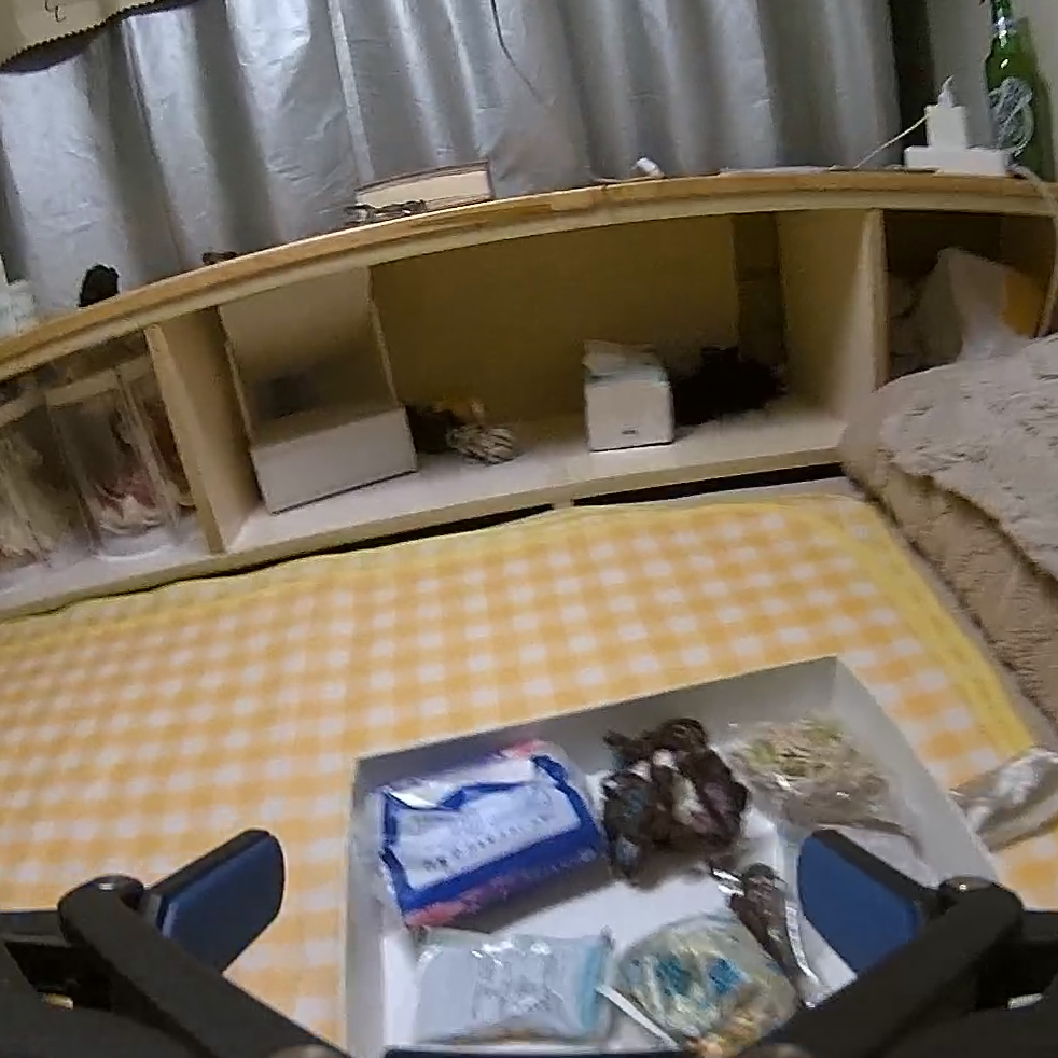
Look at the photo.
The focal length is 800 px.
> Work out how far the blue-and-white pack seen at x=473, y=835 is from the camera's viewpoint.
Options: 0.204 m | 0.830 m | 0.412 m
0.412 m
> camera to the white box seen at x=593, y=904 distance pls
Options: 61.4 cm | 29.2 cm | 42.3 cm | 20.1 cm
42.3 cm
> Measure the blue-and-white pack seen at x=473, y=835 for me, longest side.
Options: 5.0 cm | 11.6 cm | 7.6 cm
11.6 cm
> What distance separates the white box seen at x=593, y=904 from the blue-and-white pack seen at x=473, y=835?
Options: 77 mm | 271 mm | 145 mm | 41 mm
77 mm
